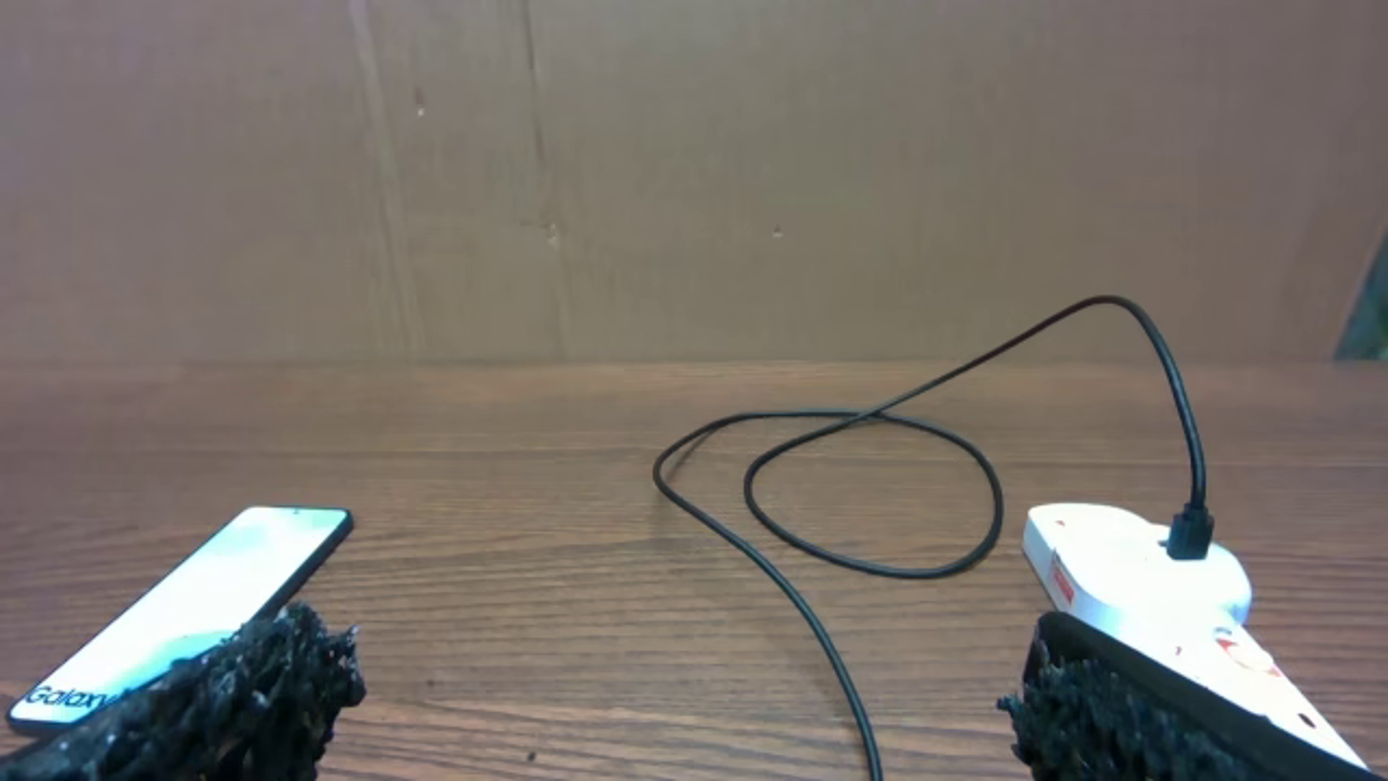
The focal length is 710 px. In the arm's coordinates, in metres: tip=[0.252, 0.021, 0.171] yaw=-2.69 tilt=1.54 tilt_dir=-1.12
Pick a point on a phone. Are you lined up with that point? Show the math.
Phone: at (243, 573)
Spot straight below the gripper: below the picture
Error right in the picture ≈ -0.252 m
Error up in the picture ≈ 0.227 m
Picture right, in the arm's axes = (cos(yaw), sin(yaw)) = (cos(-2.69), sin(-2.69)) = (-0.900, -0.436)
Picture up, in the arm's axes = (-sin(yaw), cos(yaw)) = (0.436, -0.900)
Move = error right · picture right + error up · picture up = -0.252 · (-0.900, -0.436) + 0.227 · (0.436, -0.900) = (0.326, -0.094) m
Goal = tip + move = (0.252, 0.021) + (0.326, -0.094) = (0.578, -0.073) m
Distance to move = √(0.326² + (-0.094)²) = 0.339 m
Lined up (within 0.02 m)? 0.339 ≥ 0.02, so no
